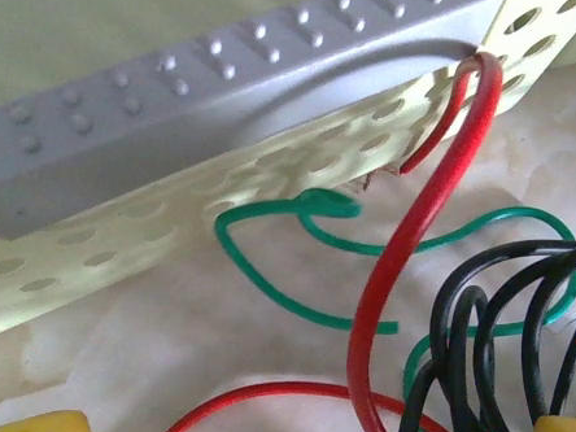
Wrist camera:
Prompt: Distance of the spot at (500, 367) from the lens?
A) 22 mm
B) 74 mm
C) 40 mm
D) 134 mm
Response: D)

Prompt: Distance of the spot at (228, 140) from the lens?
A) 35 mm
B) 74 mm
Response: B)

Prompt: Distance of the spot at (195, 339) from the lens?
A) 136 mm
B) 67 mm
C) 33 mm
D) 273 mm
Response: A)

